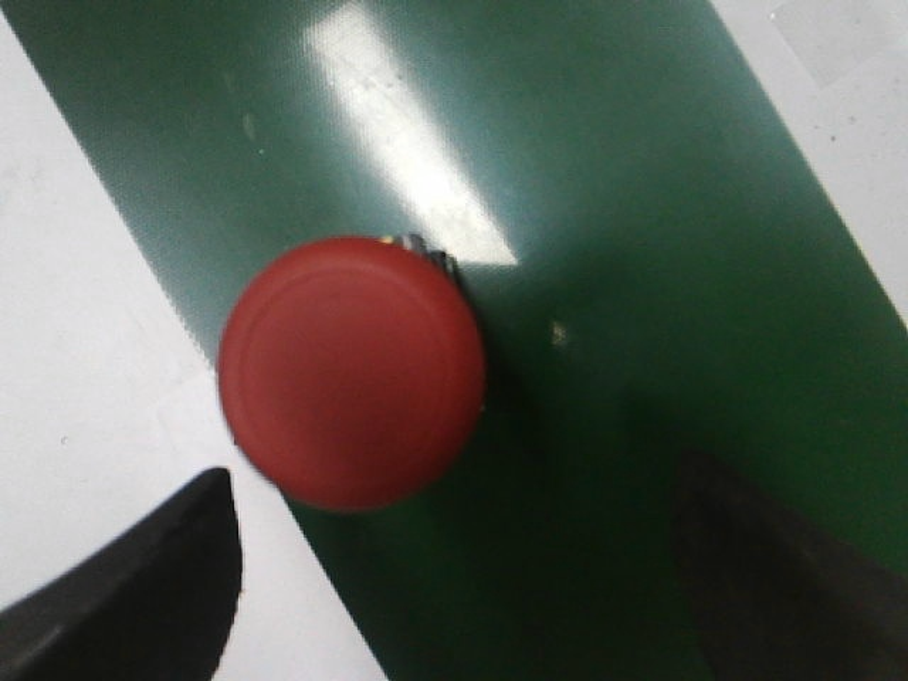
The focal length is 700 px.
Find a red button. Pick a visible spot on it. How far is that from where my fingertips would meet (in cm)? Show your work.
Where the fingertips would meet: at (467, 515), depth ~ 11.7 cm
Red button: at (351, 365), depth ~ 9.3 cm
Ahead = object depth - fingertip depth = 9.3 - 11.7 = -2.4 cm
Right of the fingertips ~ -1.6 cm
Down from the fingertips ~ -2.6 cm
Straight-line distance = sqrt(ahead**2 + right**2 + down**2) = sqrt((-2.4)**2 + (-1.6)**2 + (-2.6)**2) = 3.9 cm
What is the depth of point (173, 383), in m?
0.252
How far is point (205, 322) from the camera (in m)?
0.174
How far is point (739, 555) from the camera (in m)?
0.092
